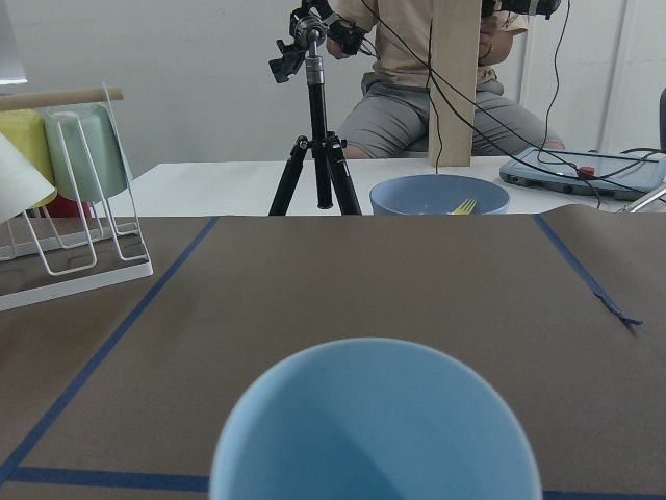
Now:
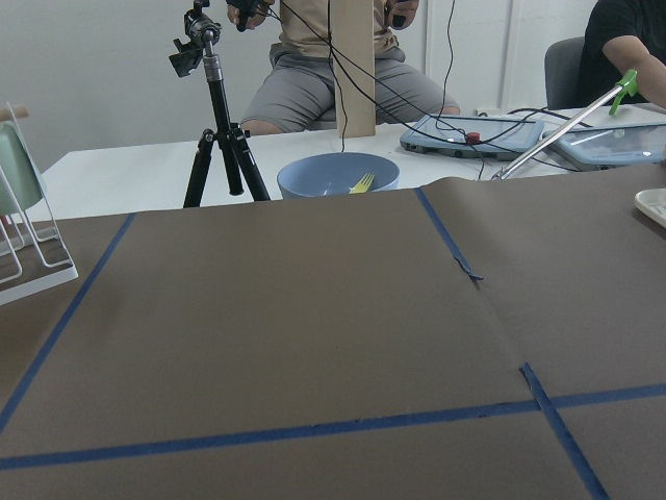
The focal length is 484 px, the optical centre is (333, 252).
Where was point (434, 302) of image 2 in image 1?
[575, 344]
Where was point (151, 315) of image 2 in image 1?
[227, 322]
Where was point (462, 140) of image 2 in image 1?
[573, 174]
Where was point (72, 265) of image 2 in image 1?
[148, 260]
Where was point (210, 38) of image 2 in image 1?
[315, 37]
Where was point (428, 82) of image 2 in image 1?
[529, 116]
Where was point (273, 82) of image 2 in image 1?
[363, 109]
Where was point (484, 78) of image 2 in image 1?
[582, 122]
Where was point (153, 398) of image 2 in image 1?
[221, 421]
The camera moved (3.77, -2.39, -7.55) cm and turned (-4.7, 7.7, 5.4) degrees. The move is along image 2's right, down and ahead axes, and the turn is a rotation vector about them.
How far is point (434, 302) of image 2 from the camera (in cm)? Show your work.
Same point in image 1: (575, 344)
Lens distortion: small
With the camera's turn undone = (575, 344) rotated by (4.7, -7.7, -5.4) degrees = (502, 281)
Disparity in x = 502 - 434 = 68 px
Pixels from centre = 502 - 333 = 169 px
Depth = (focal length * move right - pixels from centre * move ahead) / disparity = (484 * 3.77 - 169 * (-7.55)) / 68 = (1824.68 - (-1275.95)) / 68 = 3100.63 / 68 = 45.6 cm
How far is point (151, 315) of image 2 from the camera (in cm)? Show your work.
Same point in image 1: (227, 322)
Lens distortion: small
With the camera's turn undone = (227, 322) rotated by (4.7, -7.7, -5.4) degrees = (163, 297)
Disparity in y = 297 - 315 = -18 px
Pixels from centre = 297 - 252 = 45 px
Depth = (focal length * move down - pixels from centre * move ahead) / disparity = (484 * (-2.39) - 45 * (-7.55)) / (-18) = (-1156.76 - (-339.75)) / (-18) = -817.01 / (-18) = 45.4 cm
